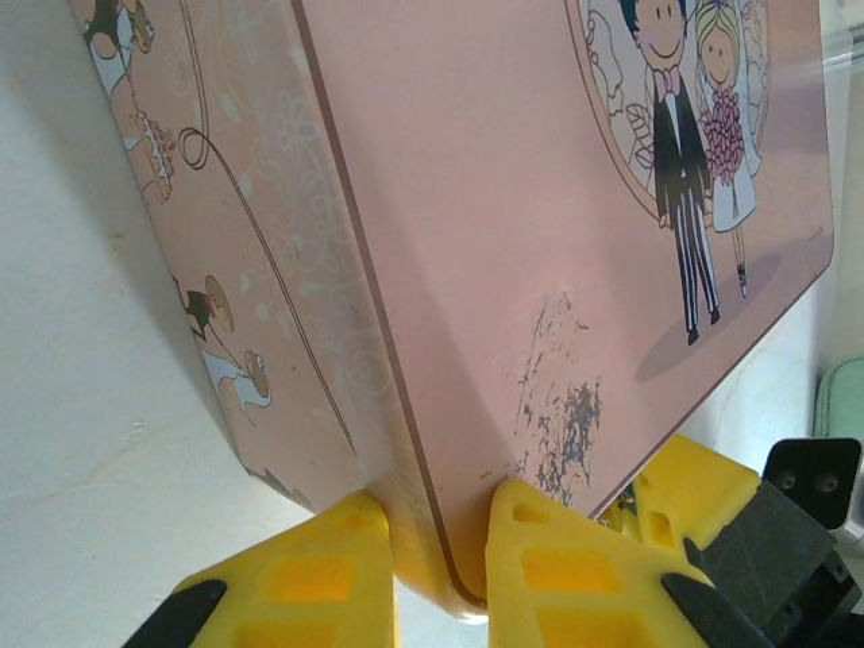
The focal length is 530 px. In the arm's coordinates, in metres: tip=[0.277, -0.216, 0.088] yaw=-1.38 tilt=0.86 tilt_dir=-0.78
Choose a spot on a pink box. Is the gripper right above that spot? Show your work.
Pink box: pixel (513, 203)
Going straight down, the gripper lands at: (441, 520)
Gap right in the image ≈ 0.009 m
Gap up in the image ≈ 0.055 m
Image right, in the arm's axes = (cos(yaw), sin(yaw)) = (cos(-1.38), sin(-1.38)) = (0.190, -0.982)
Image up, in the arm's axes = (-sin(yaw), cos(yaw)) = (0.982, 0.190)
Move = gap right × image right + gap up × image up = 0.009 × (0.190, -0.982) + 0.055 × (0.982, 0.190) = (0.056, 0.002) m
Goal = tip + move = (0.277, -0.216) + (0.056, 0.002) = (0.333, -0.214) m
Distance to move = √(0.056² + 0.002²) = 0.056 m
Lined up (within 0.02 m)? 0.056 ≥ 0.02, so no
